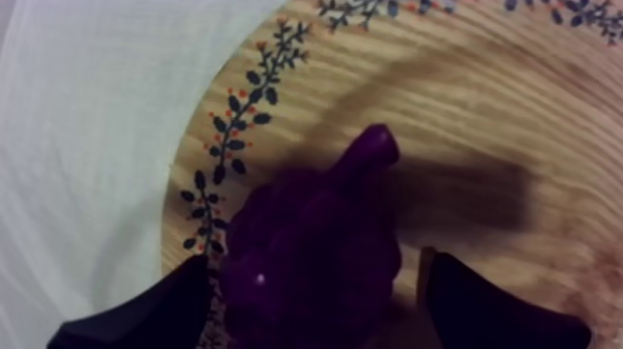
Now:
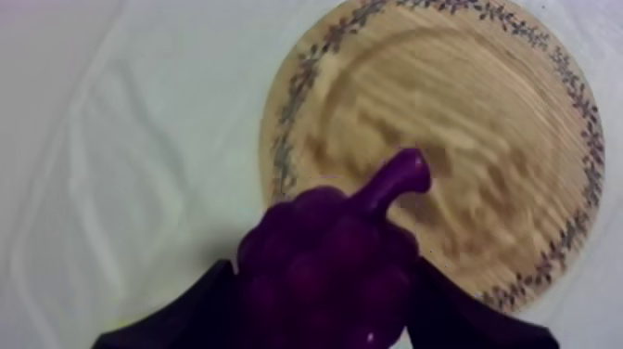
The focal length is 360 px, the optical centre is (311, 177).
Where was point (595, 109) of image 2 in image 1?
out of view
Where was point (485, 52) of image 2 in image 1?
[539, 93]
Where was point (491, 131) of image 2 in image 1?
[567, 242]
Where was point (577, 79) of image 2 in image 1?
out of view
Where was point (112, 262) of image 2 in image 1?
out of view
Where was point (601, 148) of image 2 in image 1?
out of view
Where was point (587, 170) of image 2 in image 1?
out of view
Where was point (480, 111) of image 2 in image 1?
[547, 215]
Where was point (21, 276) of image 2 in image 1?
out of view
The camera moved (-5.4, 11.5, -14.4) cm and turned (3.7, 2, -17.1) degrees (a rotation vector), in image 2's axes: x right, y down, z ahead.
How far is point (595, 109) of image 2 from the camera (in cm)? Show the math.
In image 1: out of view, so can't triangulate
Estimated depth ≈ 25.6 cm
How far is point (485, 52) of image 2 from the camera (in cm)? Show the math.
In image 1: (539, 93)
Lens distortion: too large to triangulate
Estimated depth ≈ 28.2 cm
